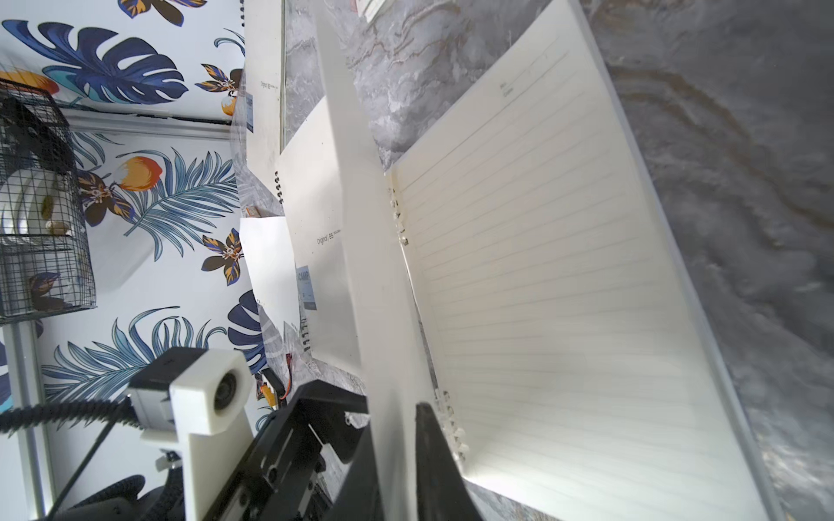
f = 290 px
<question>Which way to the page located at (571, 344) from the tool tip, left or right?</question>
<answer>Right</answer>
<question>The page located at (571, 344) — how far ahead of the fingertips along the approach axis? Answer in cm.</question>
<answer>4.0 cm</answer>
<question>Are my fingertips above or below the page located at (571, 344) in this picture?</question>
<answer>Below</answer>
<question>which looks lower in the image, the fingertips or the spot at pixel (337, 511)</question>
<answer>The spot at pixel (337, 511)</answer>
